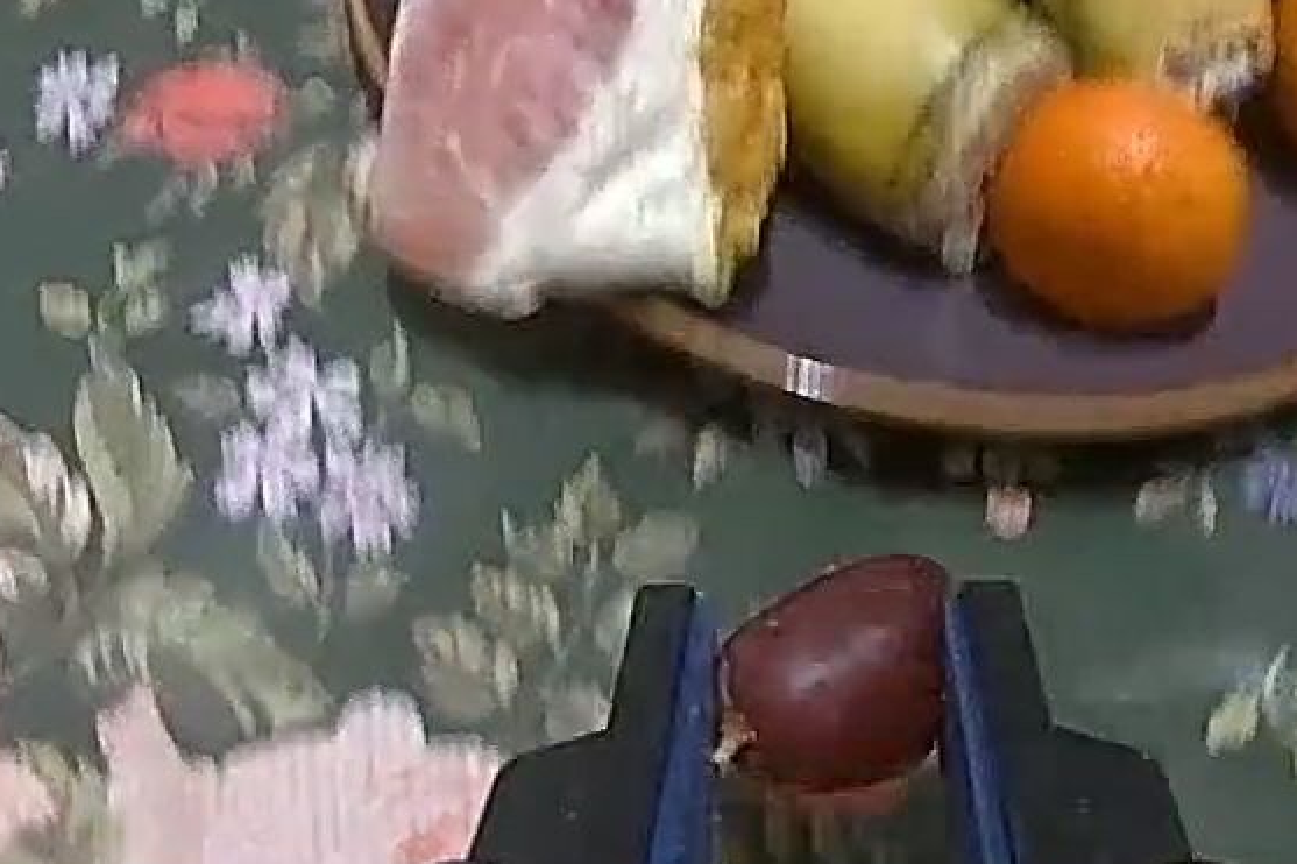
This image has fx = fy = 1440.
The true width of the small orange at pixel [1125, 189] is 0.03m.
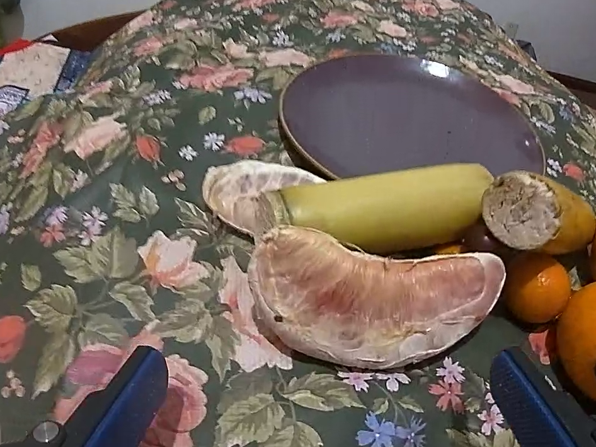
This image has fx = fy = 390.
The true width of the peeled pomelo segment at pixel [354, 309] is 0.04m.
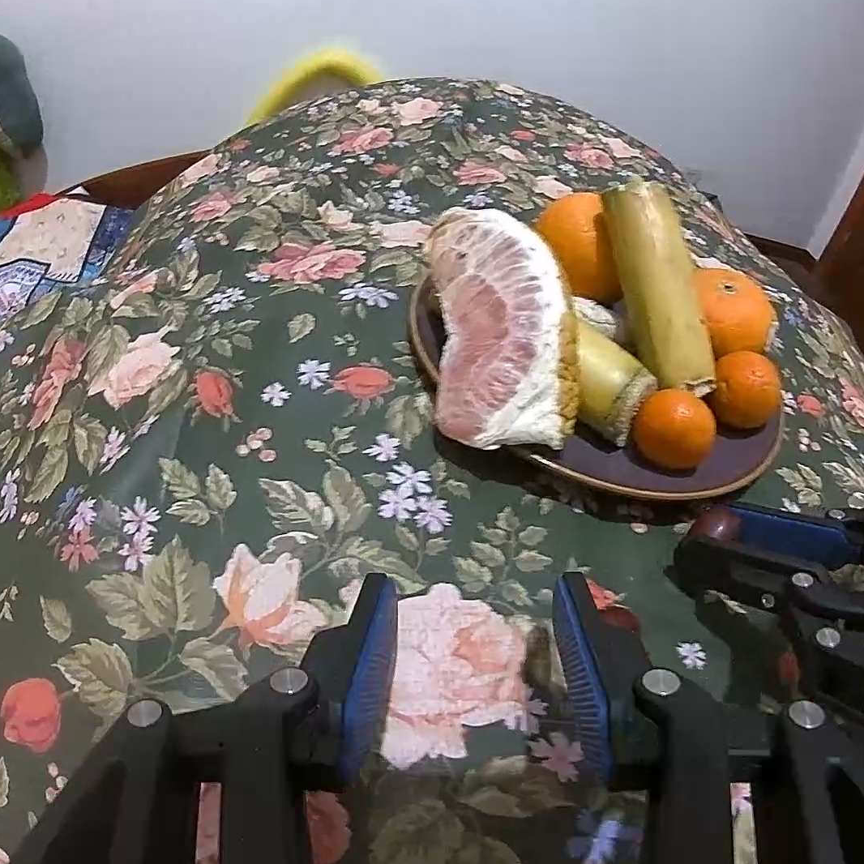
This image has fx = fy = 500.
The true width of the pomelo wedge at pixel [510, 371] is 0.05m.
